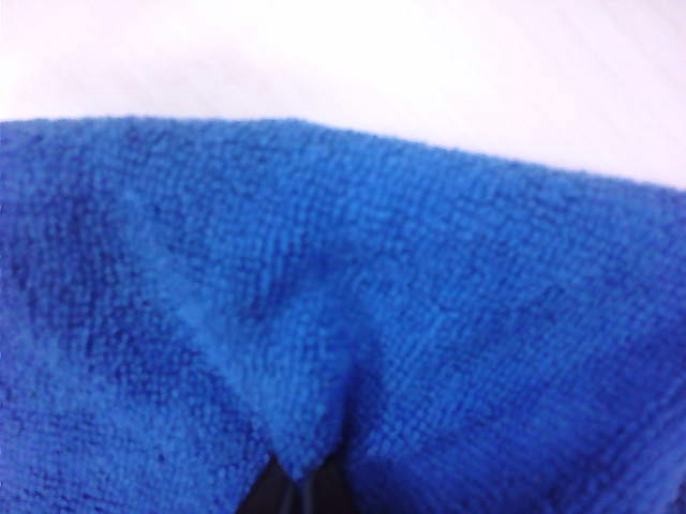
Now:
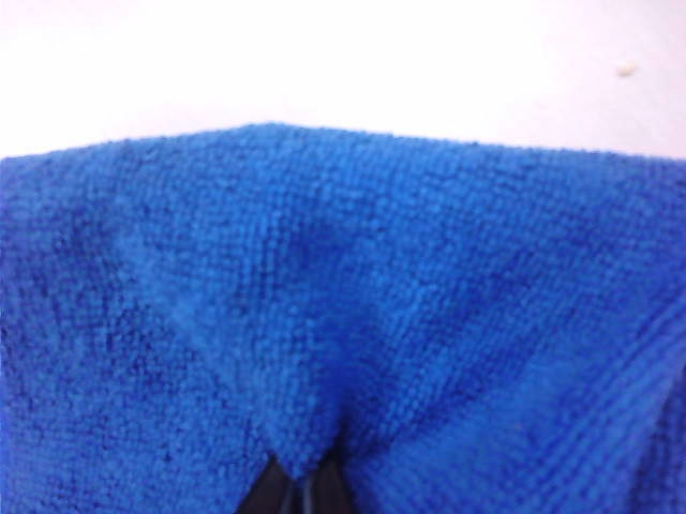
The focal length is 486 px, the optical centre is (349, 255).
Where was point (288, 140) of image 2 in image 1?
moved
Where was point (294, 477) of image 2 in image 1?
on the gripper
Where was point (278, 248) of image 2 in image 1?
moved
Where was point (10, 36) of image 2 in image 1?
out of view
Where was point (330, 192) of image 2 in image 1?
moved
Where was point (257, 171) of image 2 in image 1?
moved
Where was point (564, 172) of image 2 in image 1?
moved
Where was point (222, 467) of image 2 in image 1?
moved
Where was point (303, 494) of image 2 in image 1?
on the gripper
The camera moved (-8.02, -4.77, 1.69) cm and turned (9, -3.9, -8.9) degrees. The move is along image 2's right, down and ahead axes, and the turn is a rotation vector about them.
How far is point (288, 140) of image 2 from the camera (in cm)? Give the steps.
Same point in image 1: it moved, so can't triangulate
Estimated depth ≈ 8.2 cm
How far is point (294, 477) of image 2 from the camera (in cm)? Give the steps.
Same point in image 1: it moves with the camera, so can't triangulate
Estimated depth ≈ 8.3 cm
